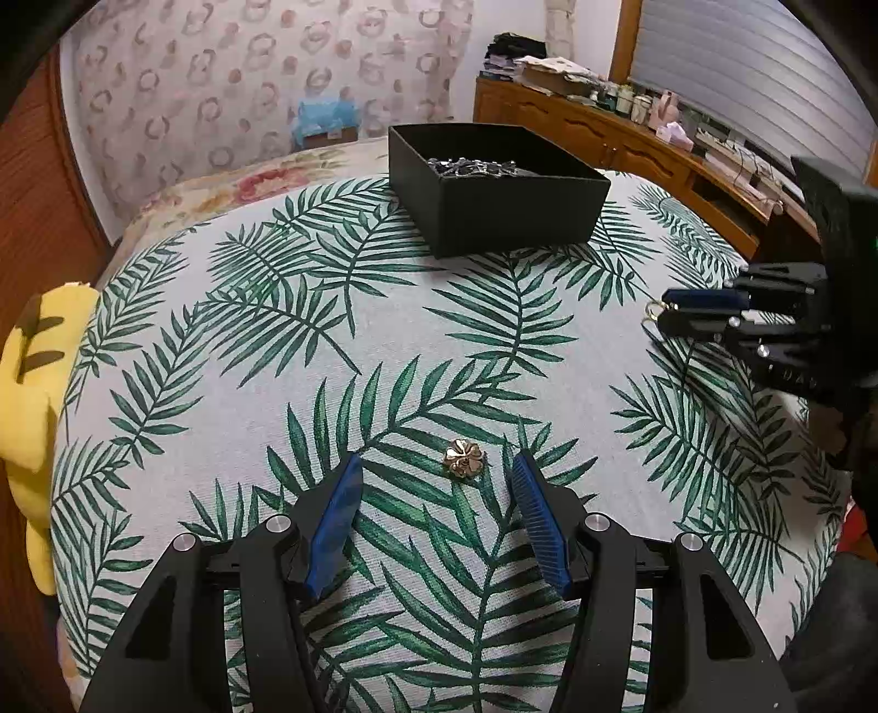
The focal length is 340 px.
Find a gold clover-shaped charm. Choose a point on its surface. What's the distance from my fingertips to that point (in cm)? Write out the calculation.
Where the fingertips would meet: pixel (439, 461), depth ~ 13.1 cm
Gold clover-shaped charm: pixel (465, 459), depth ~ 13.1 cm
Ahead = object depth - fingertip depth = 13.1 - 13.1 = 0.0 cm
Right of the fingertips ~ 1.0 cm
Down from the fingertips ~ -0.1 cm
Straight-line distance = sqrt(ahead**2 + right**2 + down**2) = sqrt(0.0**2 + 1.0**2 + (-0.1)**2) = 1.0 cm
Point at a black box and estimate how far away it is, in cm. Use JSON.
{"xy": [473, 214], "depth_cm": 17.9}
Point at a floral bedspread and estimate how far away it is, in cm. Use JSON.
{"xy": [294, 330], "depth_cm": 16.5}
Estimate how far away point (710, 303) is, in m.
0.157
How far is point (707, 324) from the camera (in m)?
0.142
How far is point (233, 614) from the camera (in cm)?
8.6
